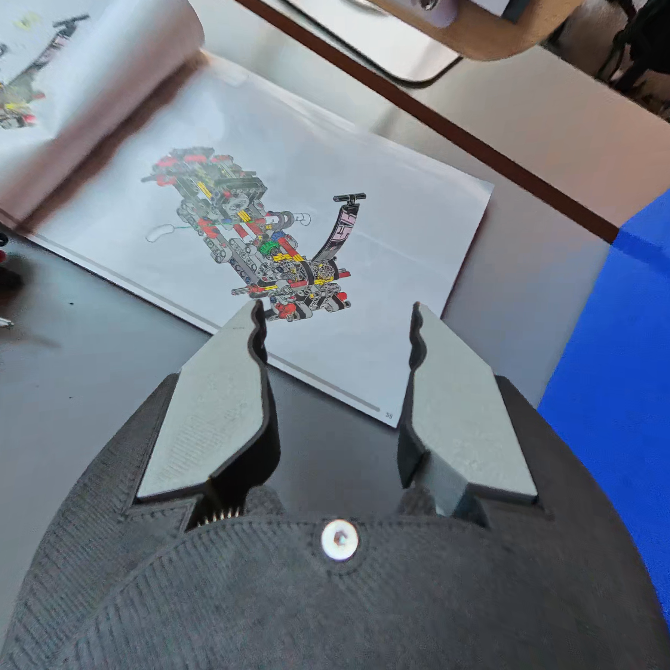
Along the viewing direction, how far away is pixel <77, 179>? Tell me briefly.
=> I'd say 19.1 centimetres.
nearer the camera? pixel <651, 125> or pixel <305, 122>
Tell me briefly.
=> Pixel <305, 122> is in front.
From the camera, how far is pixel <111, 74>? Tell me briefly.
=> It's 18.8 centimetres away.
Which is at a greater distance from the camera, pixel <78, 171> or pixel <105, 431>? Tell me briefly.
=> Farther: pixel <78, 171>
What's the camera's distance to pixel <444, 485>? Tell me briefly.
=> I'd say 6.6 centimetres.
